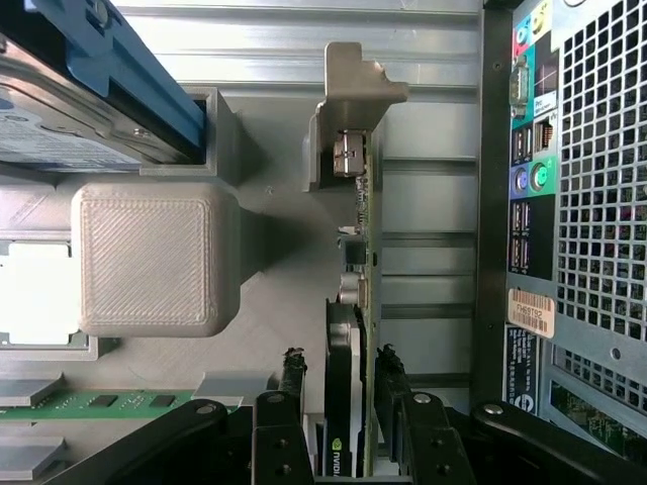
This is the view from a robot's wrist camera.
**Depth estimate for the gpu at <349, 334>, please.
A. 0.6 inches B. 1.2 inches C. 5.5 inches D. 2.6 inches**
C

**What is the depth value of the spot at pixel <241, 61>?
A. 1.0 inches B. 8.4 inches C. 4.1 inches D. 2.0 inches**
B

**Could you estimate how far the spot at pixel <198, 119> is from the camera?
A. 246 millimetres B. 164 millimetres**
B

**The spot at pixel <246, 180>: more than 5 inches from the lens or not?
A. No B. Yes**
B

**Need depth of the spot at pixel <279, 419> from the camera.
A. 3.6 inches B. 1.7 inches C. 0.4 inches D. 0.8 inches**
A

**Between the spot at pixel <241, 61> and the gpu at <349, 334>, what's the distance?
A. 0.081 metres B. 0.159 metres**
B

